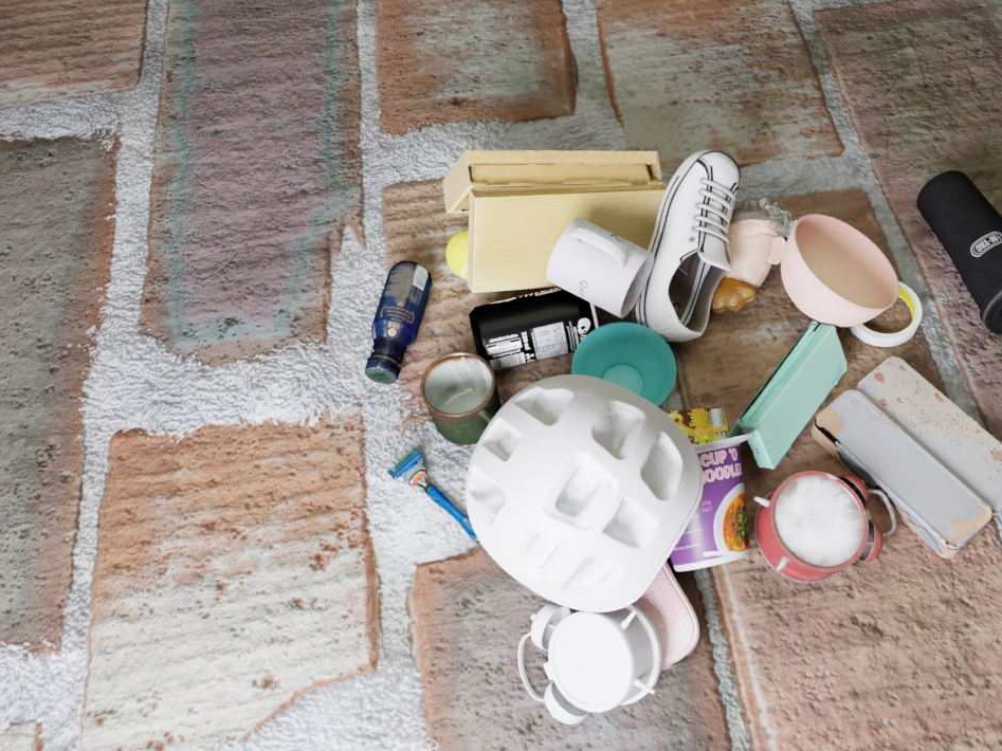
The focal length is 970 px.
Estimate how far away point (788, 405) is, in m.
1.080
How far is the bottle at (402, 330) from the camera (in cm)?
119.4
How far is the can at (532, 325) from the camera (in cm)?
117.2
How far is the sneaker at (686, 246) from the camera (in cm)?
116.2
